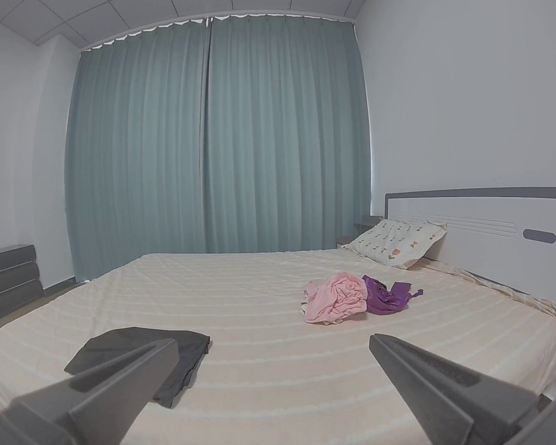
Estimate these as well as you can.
> Which is closer to where the photo was taken from, point [390, 121] or point [366, 157]?
point [390, 121]
> how far away is point [191, 119] from the camera in this shot
Give it in m.
1.80m
> I need to know if point [120, 148] is closer than 0.8m to the camera.
no
> Depth estimate for point [130, 145], please. Give it in m.
1.77m
> For this image, determine the depth of point [128, 262]. Give it in m.
1.86m
